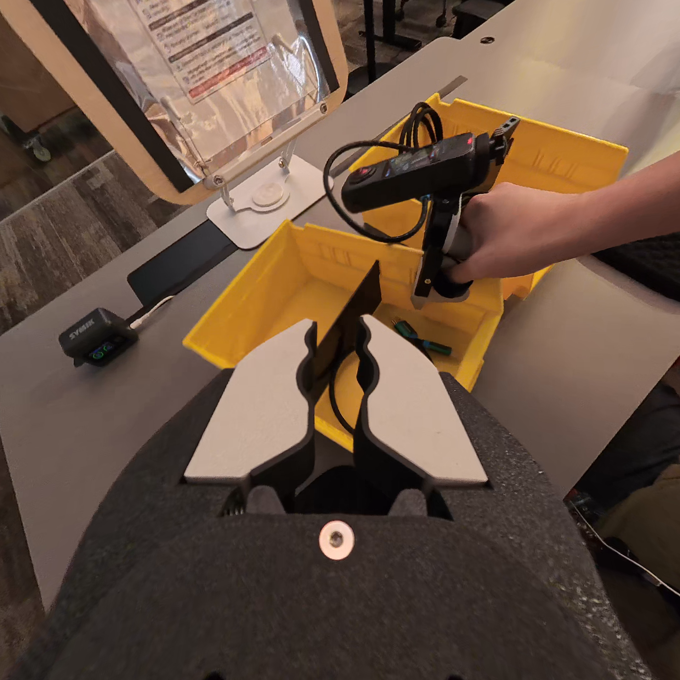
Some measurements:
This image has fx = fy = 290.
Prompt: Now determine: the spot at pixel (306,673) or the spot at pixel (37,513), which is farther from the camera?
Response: the spot at pixel (37,513)

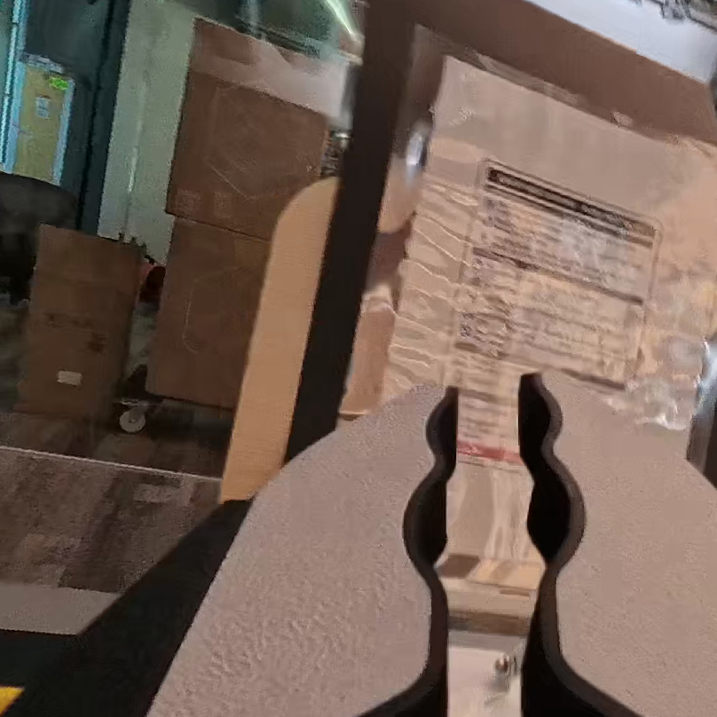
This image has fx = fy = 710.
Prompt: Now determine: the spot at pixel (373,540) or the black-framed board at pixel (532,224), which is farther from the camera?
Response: the black-framed board at pixel (532,224)

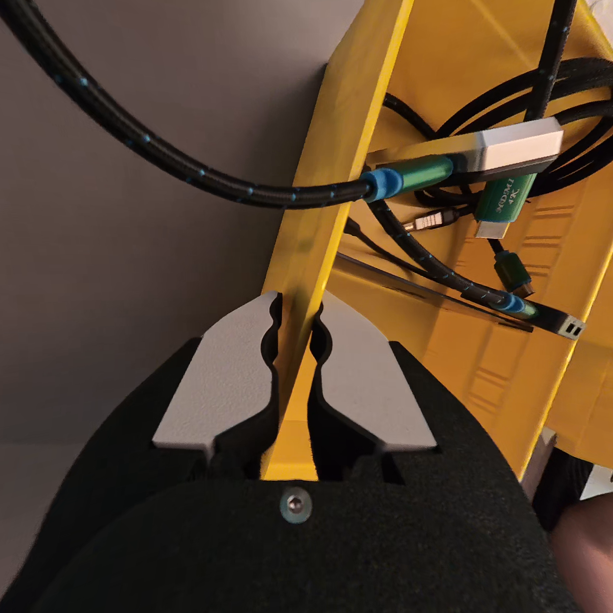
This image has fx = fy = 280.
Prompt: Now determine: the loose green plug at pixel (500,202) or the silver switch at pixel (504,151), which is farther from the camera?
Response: the loose green plug

